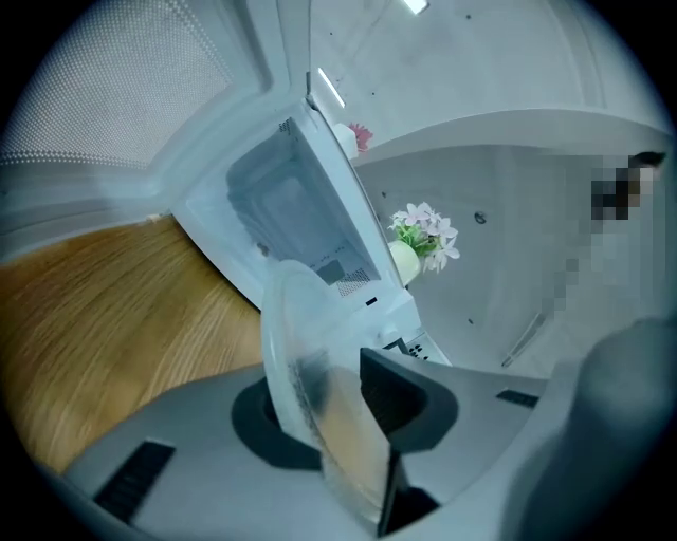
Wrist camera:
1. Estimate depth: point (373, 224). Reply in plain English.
Somewhere near 22.1 centimeters.
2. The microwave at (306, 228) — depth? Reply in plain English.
Roughly 44.6 centimeters from the viewpoint.
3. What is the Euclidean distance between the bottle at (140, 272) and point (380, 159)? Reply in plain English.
I can't spot any bottle.
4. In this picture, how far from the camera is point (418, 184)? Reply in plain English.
Looks like 274.7 centimeters.
